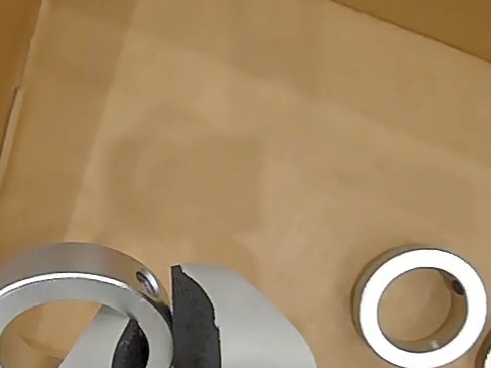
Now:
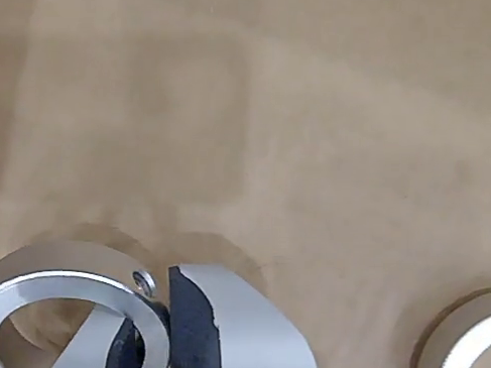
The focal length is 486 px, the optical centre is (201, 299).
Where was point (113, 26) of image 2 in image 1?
[165, 67]
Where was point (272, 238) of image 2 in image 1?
[256, 203]
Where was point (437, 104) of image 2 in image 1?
[363, 121]
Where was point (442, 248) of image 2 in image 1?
[369, 216]
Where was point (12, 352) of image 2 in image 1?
on the gripper
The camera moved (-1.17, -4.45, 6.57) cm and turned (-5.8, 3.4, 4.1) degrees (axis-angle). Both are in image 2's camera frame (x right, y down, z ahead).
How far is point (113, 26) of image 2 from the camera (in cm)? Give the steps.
In image 1: (165, 67)
Lens distortion: small
Without the rotation = (165, 67) rotated by (5.8, -3.4, -4.1) degrees = (114, 6)
Parallax in y = 6 - 26 = -20 px
Pixels from centre = 6 - 299 = -293 px
Depth = (focal length × move down - pixels from centre × move ahead) / parallax = (486 × (-4.45) - (-293) × 6.57) / (-20) = (-2162.7 - (-1925.01)) / (-20) = -237.69 / (-20) = 11.9 cm
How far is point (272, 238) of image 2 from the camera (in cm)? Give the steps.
In image 1: (256, 203)
Lens distortion: small
Without the rotation = (256, 203) rotated by (5.8, -3.4, -4.1) degrees = (219, 148)
Parallax in y = 148 - 238 = -90 px
Pixels from centre = 148 - 299 = -151 px
Depth = (focal length × move down - pixels from centre × move ahead) / parallax = (486 × (-4.45) - (-151) × 6.57) / (-90) = (-2162.7 - (-992.07)) / (-90) = -1170.63 / (-90) = 13.0 cm
